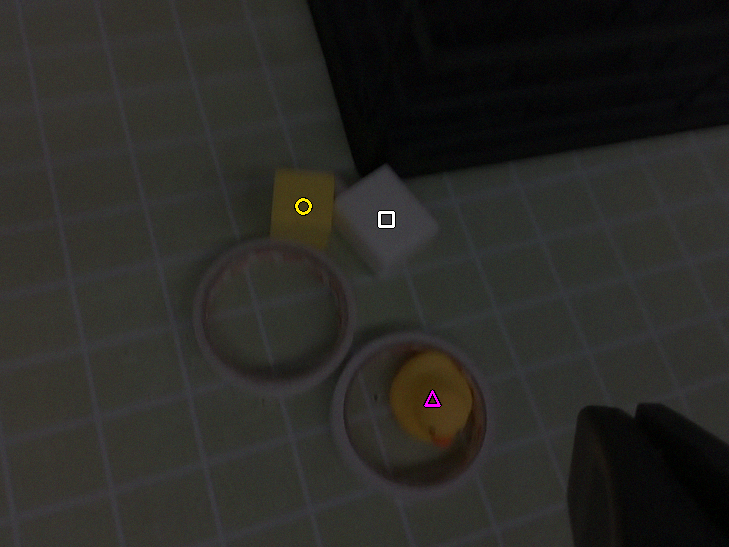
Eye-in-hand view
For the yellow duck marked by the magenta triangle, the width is 5 cm.
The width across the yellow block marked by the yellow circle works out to 4 cm.
